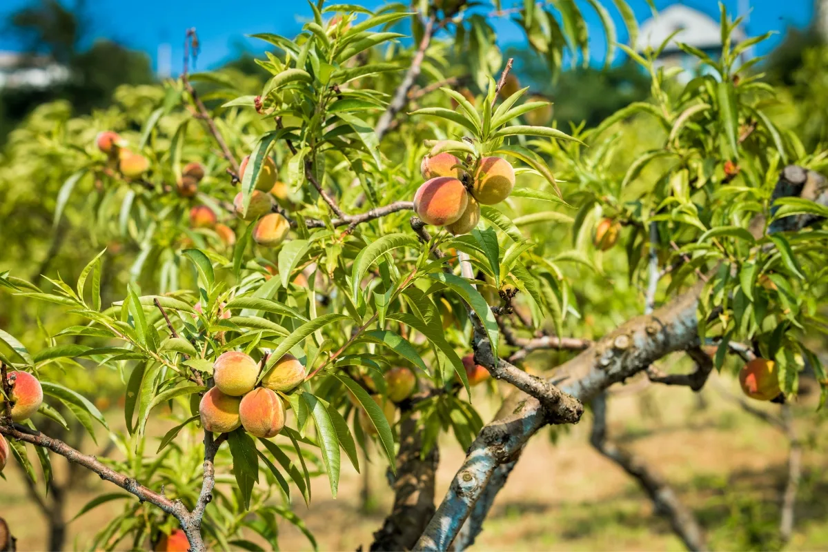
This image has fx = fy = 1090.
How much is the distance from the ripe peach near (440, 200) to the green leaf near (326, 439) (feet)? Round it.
1
